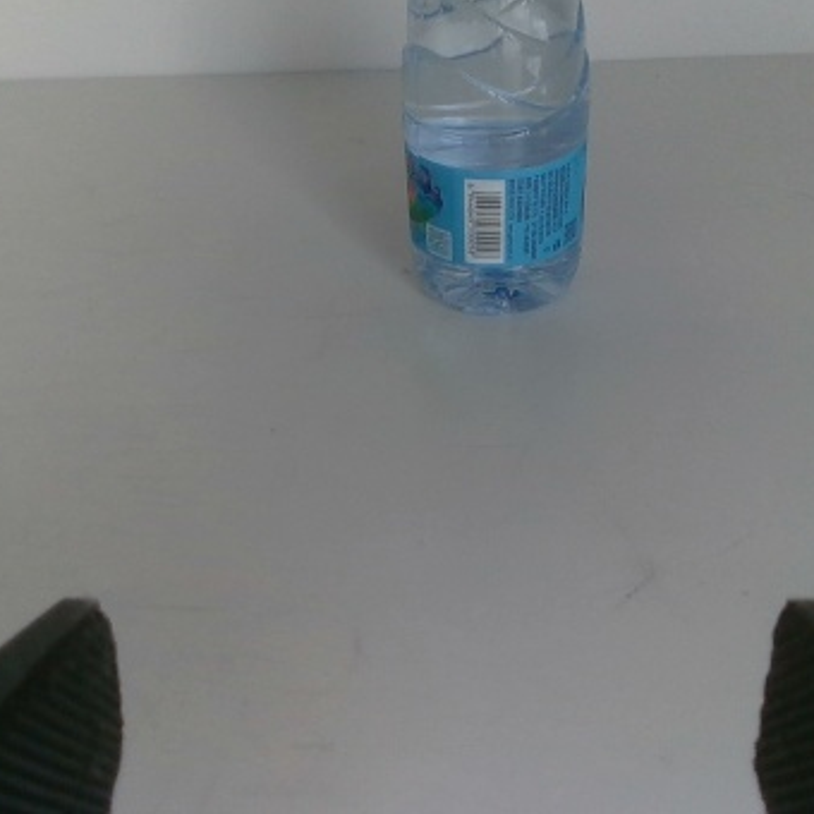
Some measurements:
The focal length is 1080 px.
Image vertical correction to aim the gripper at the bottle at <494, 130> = up
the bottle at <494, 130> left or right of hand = right
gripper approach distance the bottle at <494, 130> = 10.8 inches
